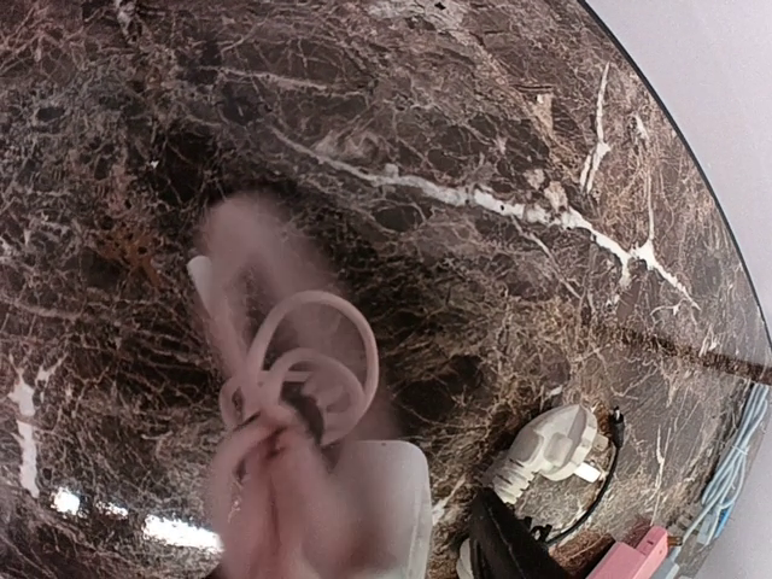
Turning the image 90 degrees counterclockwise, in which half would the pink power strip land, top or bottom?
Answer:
Top.
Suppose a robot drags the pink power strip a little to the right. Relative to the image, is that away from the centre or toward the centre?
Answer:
Away from the centre.
